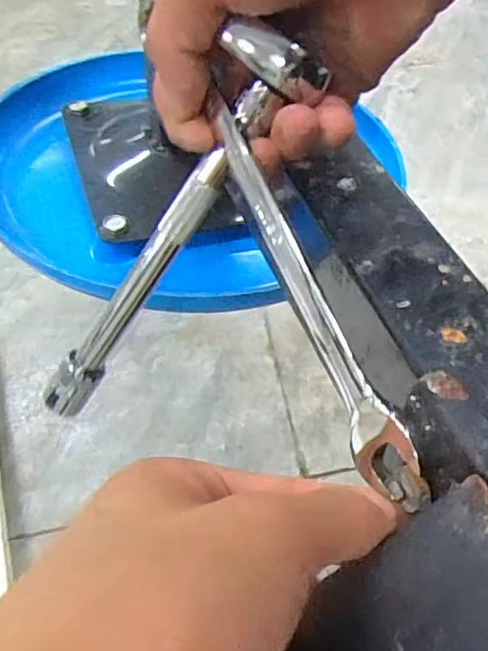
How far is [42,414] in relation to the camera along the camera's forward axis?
2.288 feet

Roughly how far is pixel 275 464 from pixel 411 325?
1.575ft

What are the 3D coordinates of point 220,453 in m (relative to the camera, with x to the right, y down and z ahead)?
(-0.025, 0.139, 0.645)

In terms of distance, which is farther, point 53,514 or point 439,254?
point 53,514

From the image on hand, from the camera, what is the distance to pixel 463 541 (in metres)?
0.138

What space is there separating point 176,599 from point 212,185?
0.155 metres

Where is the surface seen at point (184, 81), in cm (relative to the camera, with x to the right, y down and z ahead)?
(-1.9, -7.9, 19.8)

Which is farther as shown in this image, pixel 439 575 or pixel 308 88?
pixel 308 88

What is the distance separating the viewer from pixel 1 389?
749mm

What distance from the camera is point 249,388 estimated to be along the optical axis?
70.2 cm

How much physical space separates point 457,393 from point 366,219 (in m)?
0.079

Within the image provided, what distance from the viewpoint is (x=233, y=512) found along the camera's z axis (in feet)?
0.402

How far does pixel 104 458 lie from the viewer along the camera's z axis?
67.1 centimetres

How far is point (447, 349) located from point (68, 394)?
0.169 metres

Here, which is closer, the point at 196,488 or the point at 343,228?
the point at 196,488

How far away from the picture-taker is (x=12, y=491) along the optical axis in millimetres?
653

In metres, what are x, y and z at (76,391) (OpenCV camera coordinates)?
(-0.073, 0.029, 0.266)

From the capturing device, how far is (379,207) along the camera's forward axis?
0.217 meters

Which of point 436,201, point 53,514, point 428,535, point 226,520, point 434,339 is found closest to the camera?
point 226,520

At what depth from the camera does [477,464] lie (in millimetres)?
145

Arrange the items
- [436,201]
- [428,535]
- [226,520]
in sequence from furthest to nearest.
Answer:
[436,201] → [428,535] → [226,520]

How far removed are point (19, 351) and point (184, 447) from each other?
26.5 centimetres

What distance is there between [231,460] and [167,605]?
1.806 feet
